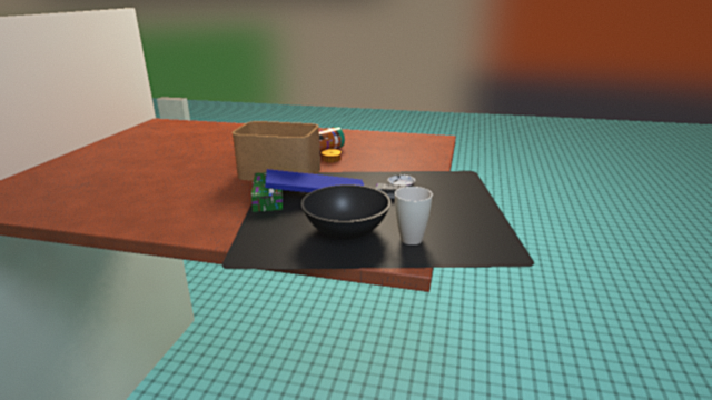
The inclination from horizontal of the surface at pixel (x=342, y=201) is 56°.
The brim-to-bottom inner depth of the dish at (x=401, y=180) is 1.0 centimetres.
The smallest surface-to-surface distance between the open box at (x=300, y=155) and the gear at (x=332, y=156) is 3.7 centimetres.
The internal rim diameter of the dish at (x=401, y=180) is 5.8 centimetres.
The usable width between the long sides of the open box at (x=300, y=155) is 11.3 centimetres.
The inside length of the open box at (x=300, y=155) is 17.8 centimetres.
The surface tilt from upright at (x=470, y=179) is 90°.
